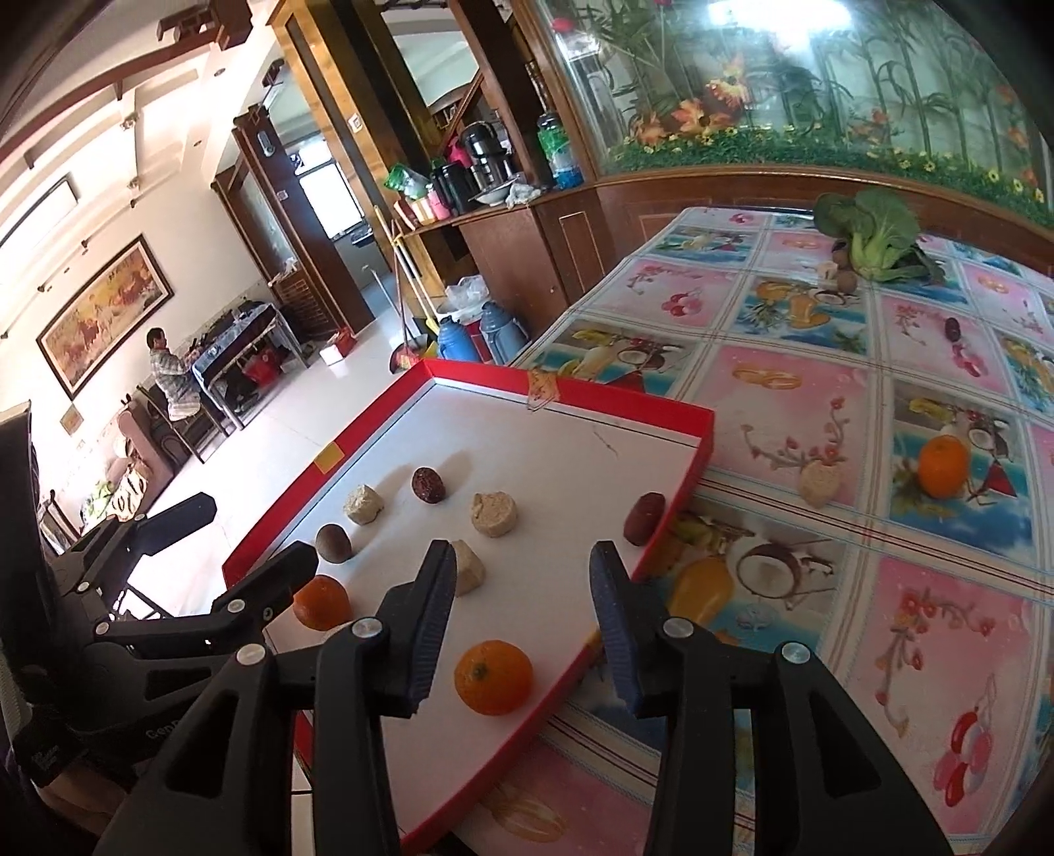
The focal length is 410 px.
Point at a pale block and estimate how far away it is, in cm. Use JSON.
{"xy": [468, 567], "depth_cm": 18.4}
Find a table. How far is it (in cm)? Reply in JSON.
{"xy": [824, 369], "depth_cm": 22.2}
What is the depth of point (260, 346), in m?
3.234
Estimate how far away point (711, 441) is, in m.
0.192
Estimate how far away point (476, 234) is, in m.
1.445
